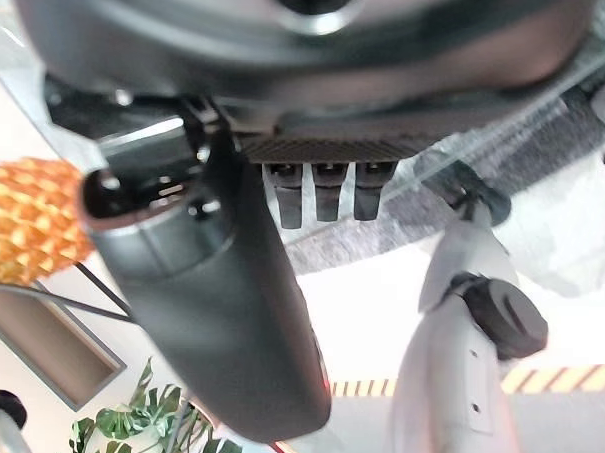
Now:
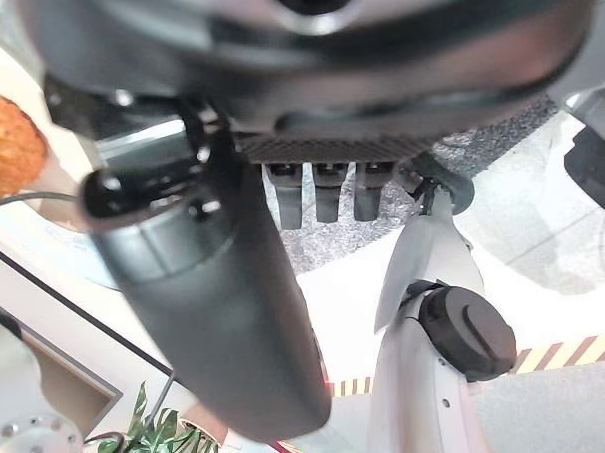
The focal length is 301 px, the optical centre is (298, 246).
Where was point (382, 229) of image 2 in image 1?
[416, 235]
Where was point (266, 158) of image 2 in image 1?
on the gripper
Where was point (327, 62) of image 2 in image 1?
on the gripper
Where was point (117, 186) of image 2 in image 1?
on the gripper
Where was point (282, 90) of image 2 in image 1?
on the gripper
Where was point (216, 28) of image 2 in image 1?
on the gripper
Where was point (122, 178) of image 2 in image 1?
on the gripper
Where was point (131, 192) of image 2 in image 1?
on the gripper
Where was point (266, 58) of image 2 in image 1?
on the gripper
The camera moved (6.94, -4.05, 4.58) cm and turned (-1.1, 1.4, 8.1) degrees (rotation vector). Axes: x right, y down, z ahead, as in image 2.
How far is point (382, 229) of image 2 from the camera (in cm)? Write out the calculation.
In image 1: (416, 235)
Lens distortion: small
Without the rotation = (416, 235) rotated by (1.1, -1.4, -8.1) degrees = (405, 213)
Parallax in x = 405 - 382 = 23 px
Pixels from centre = 405 - 298 = 107 px
Depth = (focal length · move right - pixels from centre · move ahead) / parallax = (301 · 6.94 - 107 · 4.58) / 23 = (2088.94 - 490.06) / 23 = 1598.88 / 23 = 69.5 cm
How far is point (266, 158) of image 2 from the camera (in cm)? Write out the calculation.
In image 1: it moves with the camera, so can't triangulate
Depth ≈ 7.4 cm
